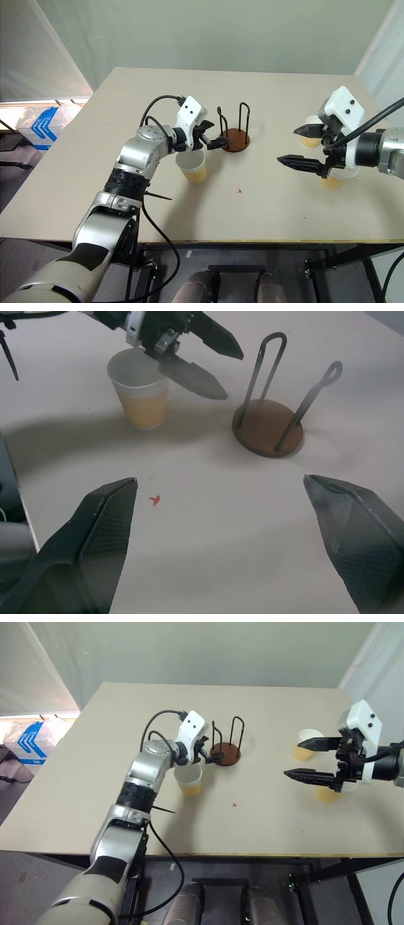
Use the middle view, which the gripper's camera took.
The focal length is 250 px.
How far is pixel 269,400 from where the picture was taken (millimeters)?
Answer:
396 mm.
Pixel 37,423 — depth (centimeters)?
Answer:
34.4 cm.
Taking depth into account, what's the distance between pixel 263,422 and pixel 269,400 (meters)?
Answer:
0.048 m.
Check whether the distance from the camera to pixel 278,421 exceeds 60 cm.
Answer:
No.
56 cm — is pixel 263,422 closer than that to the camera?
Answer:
Yes.
